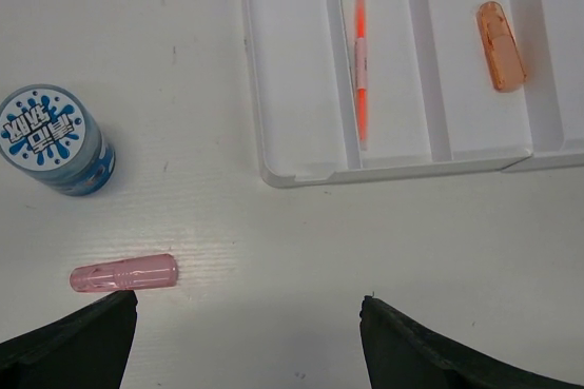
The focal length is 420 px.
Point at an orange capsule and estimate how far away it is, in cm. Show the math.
Location: (507, 71)
Endpoints: (485, 51), (514, 41)
Span in pixels = sqrt((514 - 485)^2 + (51 - 41)^2) = 31 px
Physical span: about 2.7 cm
Depth = focal length * physical span / span in pixels = 420 * 2.7 / 31 = 36.6 cm
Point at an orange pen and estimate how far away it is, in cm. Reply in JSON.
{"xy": [362, 47], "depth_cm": 37.2}
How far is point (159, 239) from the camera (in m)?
0.35
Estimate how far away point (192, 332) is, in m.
0.35
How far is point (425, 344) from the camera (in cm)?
9.5
